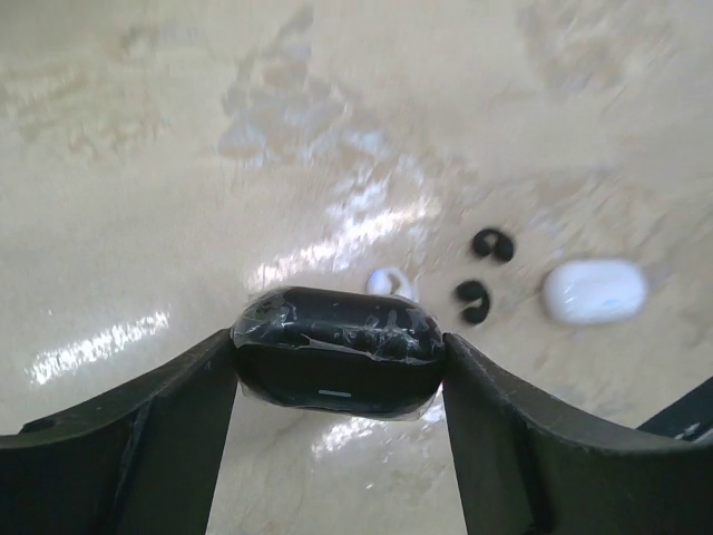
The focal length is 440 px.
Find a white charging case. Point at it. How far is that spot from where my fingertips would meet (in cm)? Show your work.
Where the fingertips would meet: pixel (339, 343), depth: about 14.8 cm
White charging case: pixel (605, 290), depth: about 26.2 cm
Forward = object depth - fingertip depth = 26.2 - 14.8 = 11.4 cm
Right of the fingertips: about 15.5 cm
Down from the fingertips: about -1.3 cm
Total distance = sqrt(forward^2 + right^2 + down^2) = sqrt(11.4^2 + 15.5^2 + (-1.3)^2) = 19.3 cm
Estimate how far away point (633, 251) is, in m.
0.299
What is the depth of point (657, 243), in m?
0.304
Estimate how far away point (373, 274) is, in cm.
25.1
